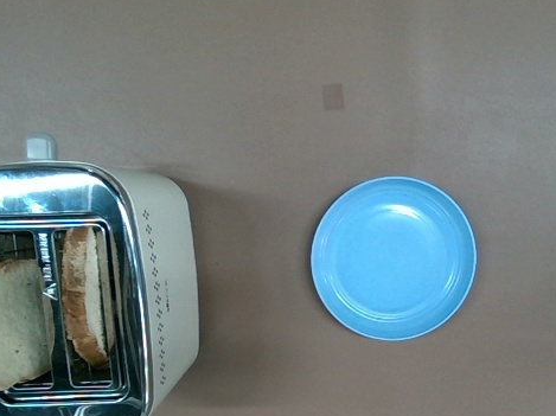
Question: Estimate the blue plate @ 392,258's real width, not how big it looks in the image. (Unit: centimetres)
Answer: 20.0 centimetres

